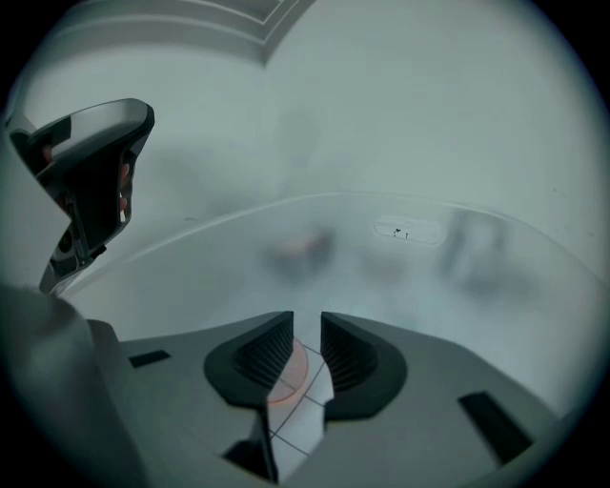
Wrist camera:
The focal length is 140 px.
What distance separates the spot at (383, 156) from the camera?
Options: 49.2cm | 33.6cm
33.6cm
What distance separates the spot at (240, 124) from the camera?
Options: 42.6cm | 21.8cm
42.6cm
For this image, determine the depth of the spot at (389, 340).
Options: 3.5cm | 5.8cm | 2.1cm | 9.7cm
5.8cm
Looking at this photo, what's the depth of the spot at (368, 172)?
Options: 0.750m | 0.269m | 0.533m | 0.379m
0.379m
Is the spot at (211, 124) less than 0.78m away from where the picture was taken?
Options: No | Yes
Yes
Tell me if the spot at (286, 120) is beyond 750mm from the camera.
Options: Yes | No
No
